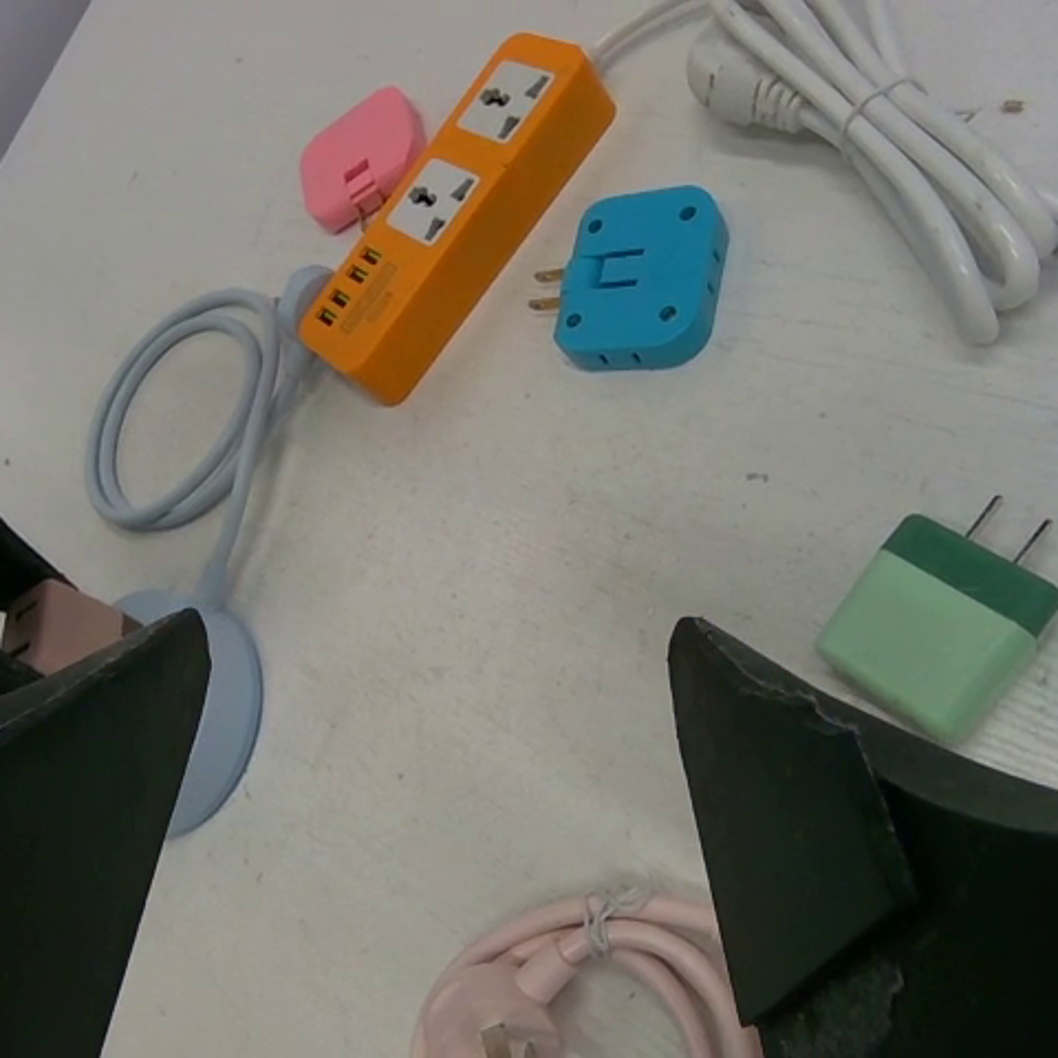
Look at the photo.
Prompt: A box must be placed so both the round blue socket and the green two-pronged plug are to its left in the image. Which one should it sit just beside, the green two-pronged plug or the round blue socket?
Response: the green two-pronged plug

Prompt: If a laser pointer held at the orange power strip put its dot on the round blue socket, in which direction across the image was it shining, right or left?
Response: left

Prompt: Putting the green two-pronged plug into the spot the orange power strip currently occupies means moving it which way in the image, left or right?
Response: left

